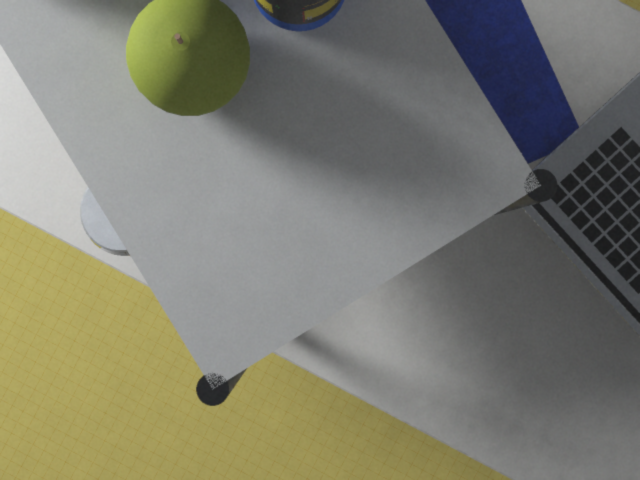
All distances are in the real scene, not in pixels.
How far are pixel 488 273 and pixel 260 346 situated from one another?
62.9 centimetres

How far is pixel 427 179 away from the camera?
499 mm

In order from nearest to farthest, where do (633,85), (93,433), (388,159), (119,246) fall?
(388,159)
(119,246)
(633,85)
(93,433)

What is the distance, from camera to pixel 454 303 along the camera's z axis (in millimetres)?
1086

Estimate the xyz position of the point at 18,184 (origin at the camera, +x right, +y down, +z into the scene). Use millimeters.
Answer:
(-337, -62, 1089)

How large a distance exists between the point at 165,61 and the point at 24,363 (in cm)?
153.0

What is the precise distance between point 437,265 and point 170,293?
24.61 inches

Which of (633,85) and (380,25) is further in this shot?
(633,85)

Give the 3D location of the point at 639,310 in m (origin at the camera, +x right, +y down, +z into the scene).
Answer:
(0.352, 0.078, 1.074)

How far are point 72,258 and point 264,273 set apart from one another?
56.60 inches

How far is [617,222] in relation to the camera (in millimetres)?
1076

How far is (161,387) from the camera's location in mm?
1859

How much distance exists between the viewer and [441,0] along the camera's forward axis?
1094mm

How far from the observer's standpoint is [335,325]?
1086 mm

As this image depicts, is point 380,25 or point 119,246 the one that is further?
point 119,246

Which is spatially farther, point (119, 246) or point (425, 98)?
point (119, 246)

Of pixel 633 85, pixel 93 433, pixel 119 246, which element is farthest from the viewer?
pixel 93 433

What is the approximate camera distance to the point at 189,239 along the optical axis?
0.498 metres

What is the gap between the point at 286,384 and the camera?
1859 mm

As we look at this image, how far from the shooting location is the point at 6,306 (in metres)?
1.863

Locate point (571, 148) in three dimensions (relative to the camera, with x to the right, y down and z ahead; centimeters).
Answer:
(27.8, -10.1, 107.8)

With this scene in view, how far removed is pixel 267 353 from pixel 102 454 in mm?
1456

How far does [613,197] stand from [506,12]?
0.238m
